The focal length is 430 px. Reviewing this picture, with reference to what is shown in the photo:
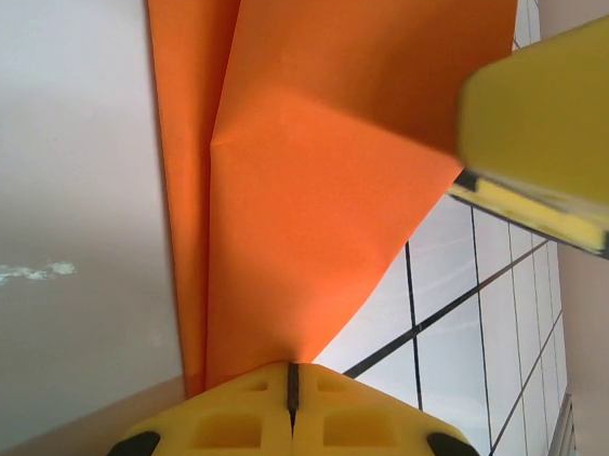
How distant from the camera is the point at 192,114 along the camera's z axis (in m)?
0.084

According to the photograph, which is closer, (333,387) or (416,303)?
(333,387)

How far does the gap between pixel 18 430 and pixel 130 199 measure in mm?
40

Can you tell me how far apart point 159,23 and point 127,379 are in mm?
67

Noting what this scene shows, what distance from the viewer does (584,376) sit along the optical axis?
1.937 ft

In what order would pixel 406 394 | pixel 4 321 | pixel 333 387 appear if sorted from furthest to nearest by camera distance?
pixel 406 394
pixel 333 387
pixel 4 321

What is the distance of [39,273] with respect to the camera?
0.064 metres

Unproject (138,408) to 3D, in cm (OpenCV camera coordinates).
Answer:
(-3.0, 3.3, 7.6)

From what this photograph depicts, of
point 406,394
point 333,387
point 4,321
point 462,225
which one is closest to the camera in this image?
point 4,321

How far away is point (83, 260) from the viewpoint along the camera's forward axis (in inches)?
2.73

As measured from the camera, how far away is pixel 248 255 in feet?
0.278

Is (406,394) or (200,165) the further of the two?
(406,394)

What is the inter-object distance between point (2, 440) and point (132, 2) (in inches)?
3.02

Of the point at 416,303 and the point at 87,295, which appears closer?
the point at 87,295

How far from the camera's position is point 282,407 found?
0.233 feet

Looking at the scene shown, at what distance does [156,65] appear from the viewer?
8.1cm

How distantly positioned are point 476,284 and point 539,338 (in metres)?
0.219

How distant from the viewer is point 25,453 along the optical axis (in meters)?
0.060

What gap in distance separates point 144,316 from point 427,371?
0.144m

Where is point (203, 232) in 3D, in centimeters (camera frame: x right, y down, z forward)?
(-2.0, 0.1, 8.6)

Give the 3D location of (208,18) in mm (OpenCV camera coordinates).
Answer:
(-20, -42, 86)

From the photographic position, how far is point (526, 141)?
0.202 feet

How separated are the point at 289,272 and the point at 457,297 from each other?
16.3 cm
